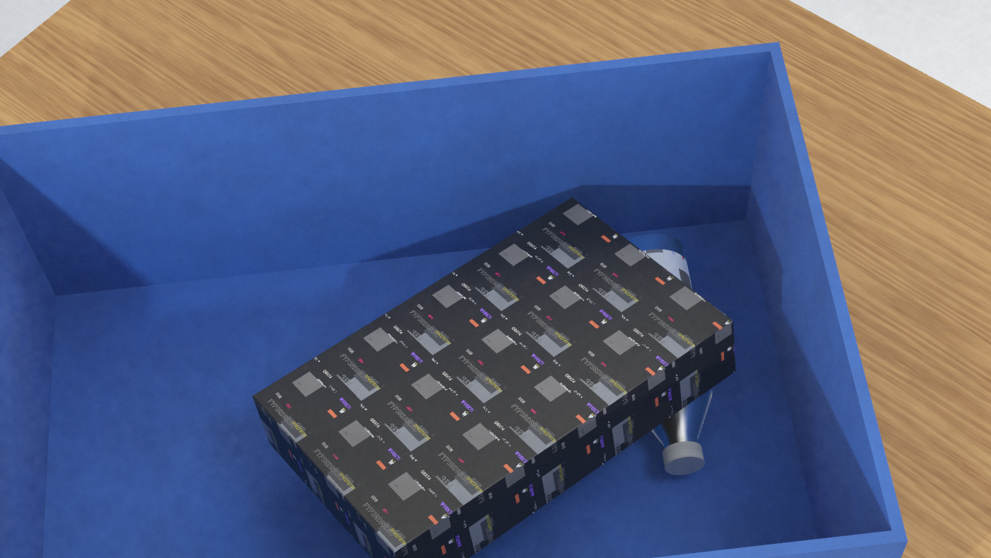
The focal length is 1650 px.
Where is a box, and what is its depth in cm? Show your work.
Pixel: (496, 387)
Opposite edges: (321, 501), (678, 279)
Span in the image = sqrt((678 - 321)^2 + (501 - 279)^2) = 420 px
True span: about 30.9 cm
Distance from the camera = focal length * true span / span in the image = 1650 * 30.9 / 420 = 121.4 cm
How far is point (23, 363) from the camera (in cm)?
126.4
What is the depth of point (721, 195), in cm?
136.3
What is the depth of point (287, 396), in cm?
120.4
